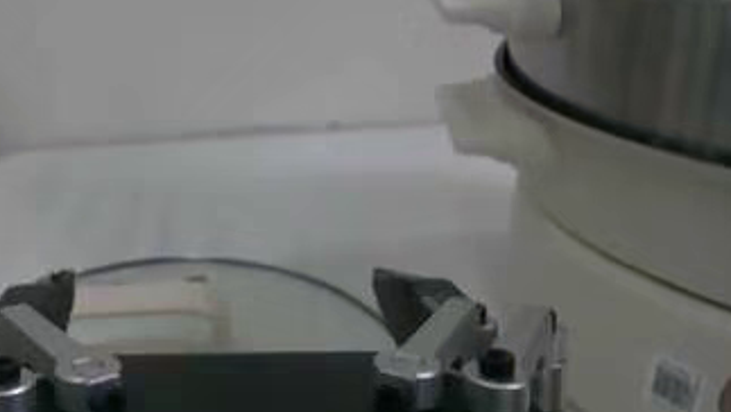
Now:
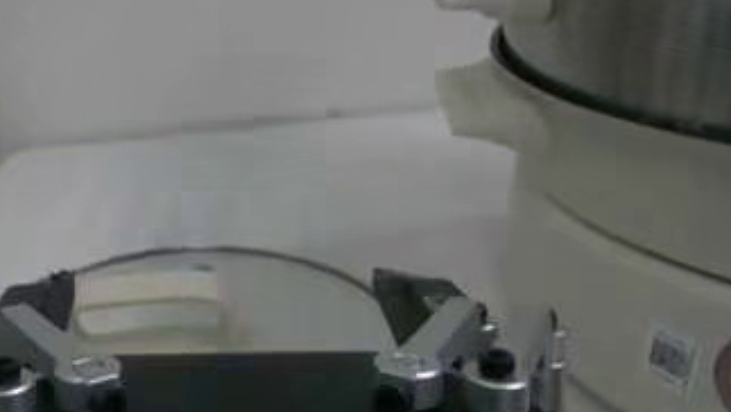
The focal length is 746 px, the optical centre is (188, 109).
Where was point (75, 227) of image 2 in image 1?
[67, 233]
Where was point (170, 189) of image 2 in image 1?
[165, 197]
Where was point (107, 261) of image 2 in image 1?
[102, 268]
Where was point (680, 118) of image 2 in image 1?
[689, 142]
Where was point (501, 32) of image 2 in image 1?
[506, 48]
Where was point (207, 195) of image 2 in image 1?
[201, 205]
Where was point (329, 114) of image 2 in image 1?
[327, 126]
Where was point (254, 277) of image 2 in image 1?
[247, 290]
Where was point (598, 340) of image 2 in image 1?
[598, 366]
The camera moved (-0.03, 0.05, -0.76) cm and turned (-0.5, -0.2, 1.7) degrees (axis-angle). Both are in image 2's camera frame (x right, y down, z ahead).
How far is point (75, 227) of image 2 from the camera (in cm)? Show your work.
Same point in image 1: (67, 233)
Lens distortion: small
Corrected for the turn = (67, 233) rotated by (0.5, 0.2, -1.7) degrees = (73, 230)
Parallax in y = 230 - 227 = 3 px, too small to triangulate
Depth ≈ 57.5 cm
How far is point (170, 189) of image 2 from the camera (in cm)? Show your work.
Same point in image 1: (165, 197)
Lens distortion: small
Corrected for the turn = (165, 197) rotated by (0.5, 0.2, -1.7) degrees = (170, 191)
Parallax in y = 191 - 189 = 2 px, too small to triangulate
Depth ≈ 61.7 cm
